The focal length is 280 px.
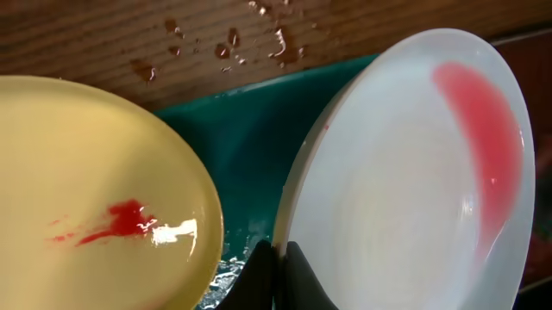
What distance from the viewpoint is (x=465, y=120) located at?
0.483 feet

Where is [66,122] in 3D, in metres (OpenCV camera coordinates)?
(-0.117, -0.019, 0.154)

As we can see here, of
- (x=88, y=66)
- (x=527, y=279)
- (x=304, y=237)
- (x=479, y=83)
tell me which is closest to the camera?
(x=304, y=237)

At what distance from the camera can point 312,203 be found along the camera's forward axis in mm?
108

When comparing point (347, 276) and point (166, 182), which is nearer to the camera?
point (347, 276)

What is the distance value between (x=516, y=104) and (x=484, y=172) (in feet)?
0.13

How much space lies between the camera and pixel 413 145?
0.444ft

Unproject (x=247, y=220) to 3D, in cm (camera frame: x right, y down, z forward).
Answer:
(-2.2, 4.8, 20.8)

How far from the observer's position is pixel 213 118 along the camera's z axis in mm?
189

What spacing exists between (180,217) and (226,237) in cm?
3.9

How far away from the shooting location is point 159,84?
181 millimetres

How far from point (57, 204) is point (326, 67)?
0.20 meters

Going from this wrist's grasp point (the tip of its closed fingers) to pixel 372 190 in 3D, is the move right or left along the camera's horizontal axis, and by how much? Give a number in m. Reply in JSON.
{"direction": "right", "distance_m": 0.044}

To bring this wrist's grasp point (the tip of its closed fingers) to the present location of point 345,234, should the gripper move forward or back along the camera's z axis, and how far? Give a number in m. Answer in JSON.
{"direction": "forward", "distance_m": 0.026}

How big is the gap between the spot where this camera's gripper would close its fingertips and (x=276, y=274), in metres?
0.01

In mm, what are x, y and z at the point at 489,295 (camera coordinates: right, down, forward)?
(126, 83, 165)

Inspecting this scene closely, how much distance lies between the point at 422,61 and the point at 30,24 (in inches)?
8.31

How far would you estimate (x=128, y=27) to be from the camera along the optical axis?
0.561 ft

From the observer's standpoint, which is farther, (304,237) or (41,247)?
(41,247)

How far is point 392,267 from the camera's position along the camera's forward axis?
0.454 ft

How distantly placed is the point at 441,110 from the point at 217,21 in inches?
5.66

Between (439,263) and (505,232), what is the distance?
50 mm

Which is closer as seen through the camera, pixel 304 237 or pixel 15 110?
pixel 304 237

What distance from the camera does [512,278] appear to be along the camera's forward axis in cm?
16.5

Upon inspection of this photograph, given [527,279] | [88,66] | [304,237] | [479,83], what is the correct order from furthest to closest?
[527,279]
[88,66]
[479,83]
[304,237]

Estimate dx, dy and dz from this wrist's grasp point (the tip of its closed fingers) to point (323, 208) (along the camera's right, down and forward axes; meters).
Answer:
(0.020, -0.013, 0.017)

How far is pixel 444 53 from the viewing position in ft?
0.40
